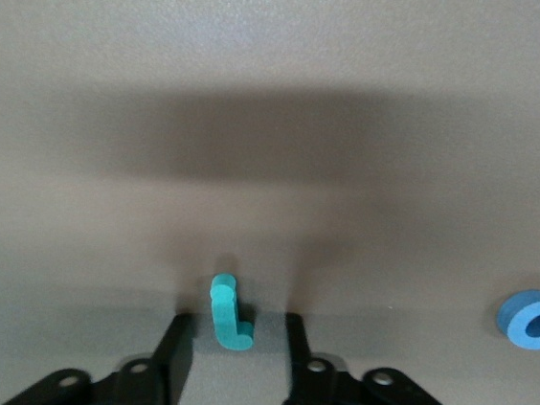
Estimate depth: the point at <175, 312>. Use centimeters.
Its depth is about 15.1 centimeters.
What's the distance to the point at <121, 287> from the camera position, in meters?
The camera is 0.146 meters from the point at <121, 287>.
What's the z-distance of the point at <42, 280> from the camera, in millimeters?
It's 143 millimeters away.
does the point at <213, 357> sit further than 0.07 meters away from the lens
Yes
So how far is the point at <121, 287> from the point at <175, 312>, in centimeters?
Somewhere around 2.4 centimeters.
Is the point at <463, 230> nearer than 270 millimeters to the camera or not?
Yes
